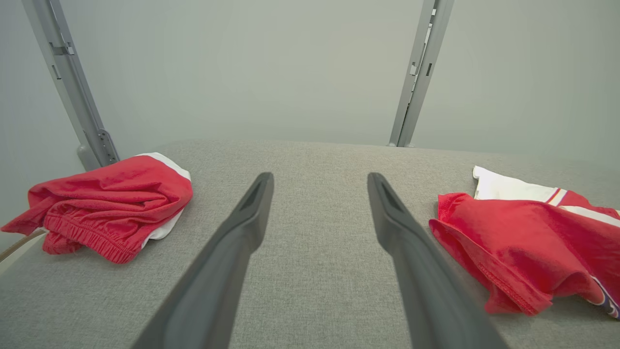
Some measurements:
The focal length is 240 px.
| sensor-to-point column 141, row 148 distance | 81.5 cm |
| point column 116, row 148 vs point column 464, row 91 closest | point column 464, row 91 |
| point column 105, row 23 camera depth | 61.2 cm |
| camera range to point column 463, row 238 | 23.2 cm |
